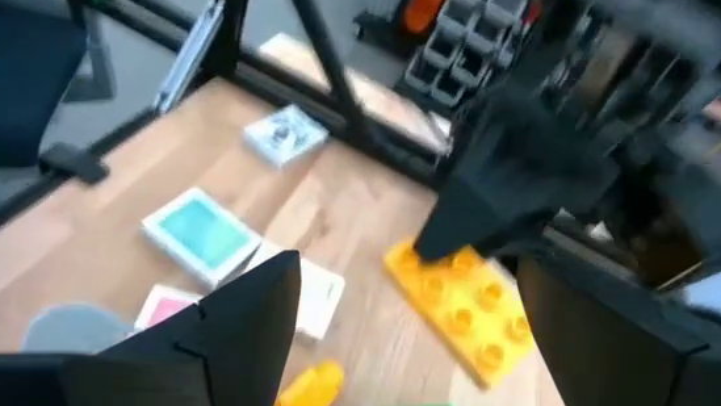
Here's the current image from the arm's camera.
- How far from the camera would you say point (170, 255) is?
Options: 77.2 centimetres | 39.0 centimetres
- 39.0 centimetres
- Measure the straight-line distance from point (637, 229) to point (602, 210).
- 1.8 centimetres
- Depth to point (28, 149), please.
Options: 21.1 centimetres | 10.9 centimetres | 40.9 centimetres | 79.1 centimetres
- 79.1 centimetres
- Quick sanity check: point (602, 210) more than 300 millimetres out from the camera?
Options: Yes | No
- No
